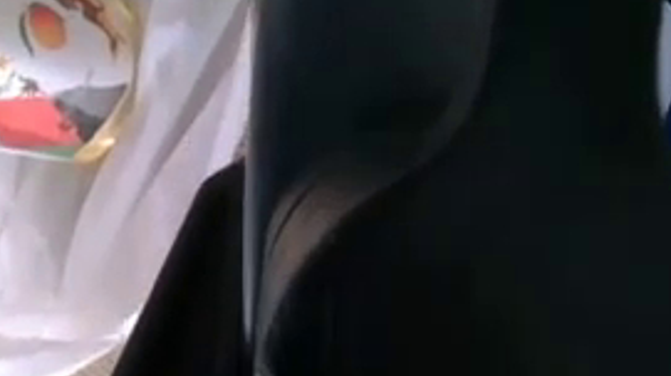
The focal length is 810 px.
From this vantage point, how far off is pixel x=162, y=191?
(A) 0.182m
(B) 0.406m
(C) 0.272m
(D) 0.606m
(C)

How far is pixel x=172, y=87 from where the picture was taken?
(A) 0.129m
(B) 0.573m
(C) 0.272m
(C)

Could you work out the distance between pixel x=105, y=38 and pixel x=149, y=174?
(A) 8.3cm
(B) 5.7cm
(B)

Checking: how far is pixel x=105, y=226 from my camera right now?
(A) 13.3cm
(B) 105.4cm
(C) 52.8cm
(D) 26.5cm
(D)

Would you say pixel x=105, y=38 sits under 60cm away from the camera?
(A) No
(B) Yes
(B)

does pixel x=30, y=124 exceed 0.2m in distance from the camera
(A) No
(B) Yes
(B)

